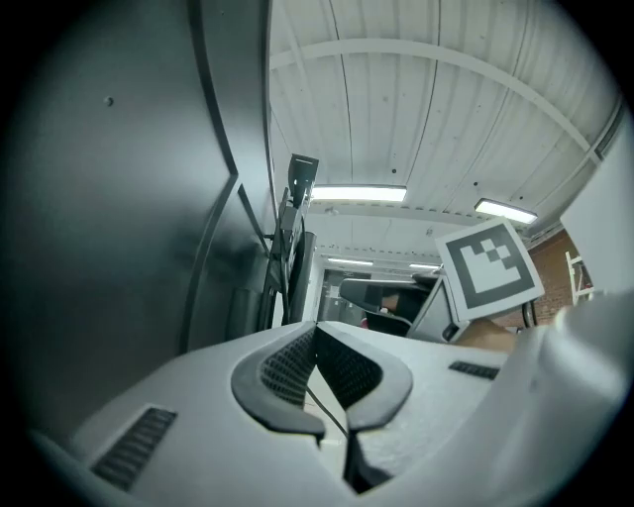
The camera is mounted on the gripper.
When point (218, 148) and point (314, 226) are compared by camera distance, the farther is point (314, 226).
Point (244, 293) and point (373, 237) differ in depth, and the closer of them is point (244, 293).
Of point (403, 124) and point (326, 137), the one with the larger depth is point (326, 137).
